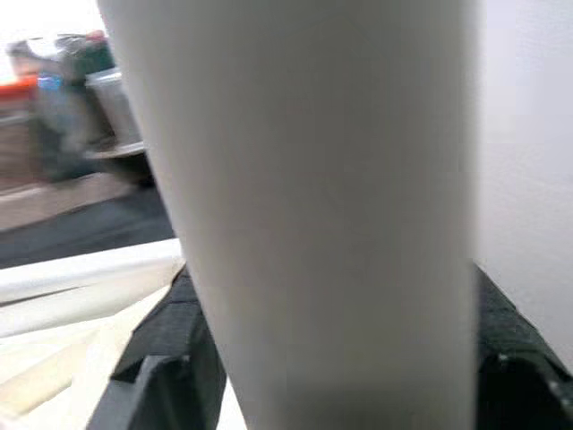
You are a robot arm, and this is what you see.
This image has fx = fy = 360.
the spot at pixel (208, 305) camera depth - 60 mm
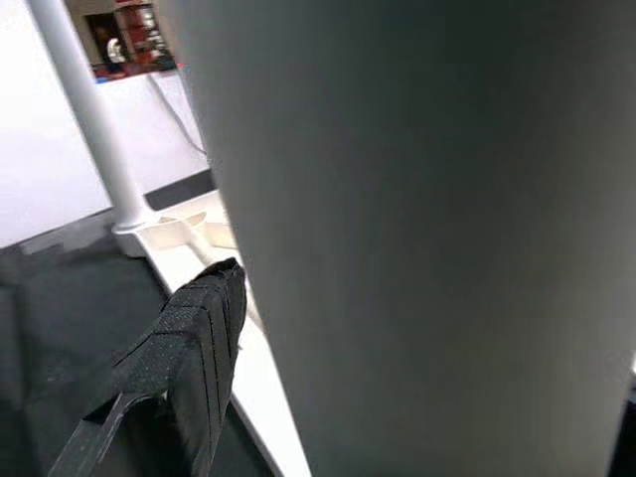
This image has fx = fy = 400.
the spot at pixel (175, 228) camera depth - 453 mm
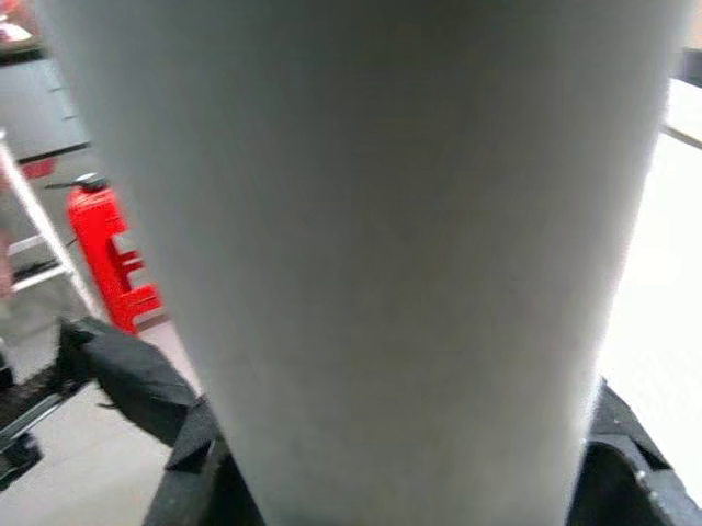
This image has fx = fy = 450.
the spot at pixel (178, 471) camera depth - 65 mm
